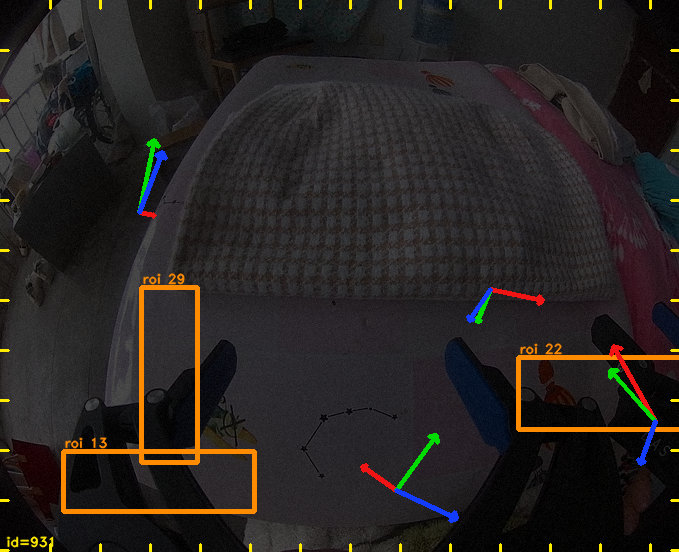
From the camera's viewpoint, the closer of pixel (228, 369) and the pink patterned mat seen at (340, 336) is pixel (228, 369).
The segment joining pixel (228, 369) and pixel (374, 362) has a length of four inches.
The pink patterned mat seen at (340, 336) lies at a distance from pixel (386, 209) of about four inches.
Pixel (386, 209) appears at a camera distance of eight inches.
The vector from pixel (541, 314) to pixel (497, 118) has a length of ten inches.
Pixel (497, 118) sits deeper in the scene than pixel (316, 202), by two inches.
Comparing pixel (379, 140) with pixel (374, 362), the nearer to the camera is pixel (374, 362).
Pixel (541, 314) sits seven inches from the camera.
